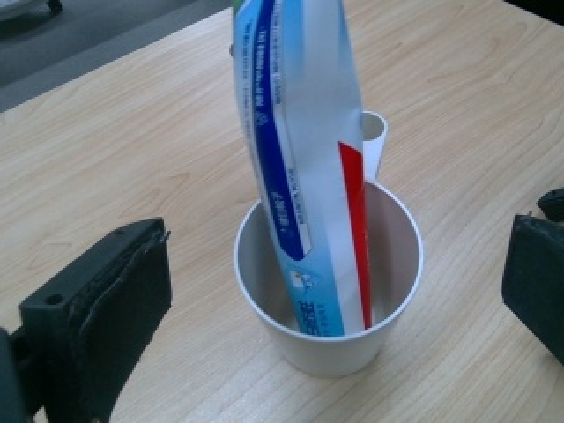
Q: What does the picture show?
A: A tube with blue, white and red packaging stands in a white cup on a light wooden table, with dark gripper fingers at the sides.
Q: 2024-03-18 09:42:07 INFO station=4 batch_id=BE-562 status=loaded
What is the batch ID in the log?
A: BE-562
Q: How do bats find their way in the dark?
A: Many bats use echolocation, making calls and listening for the echoes.
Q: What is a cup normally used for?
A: A cup is normally used for holding drinks.
Q: The point at (x=184, y=217) and the point at (x=295, y=92): which of them is farther from the lens?
A: point at (x=184, y=217)
Q: The white cup located at (x=328, y=339) and the toothpaste tube located at (x=302, y=150): distance in inches? A rough figure will do. Number only.
A: 3
Q: From this vantage point, how far off is the point at (x=180, y=201) in inches? A rough figure will do. Number only.
A: 12
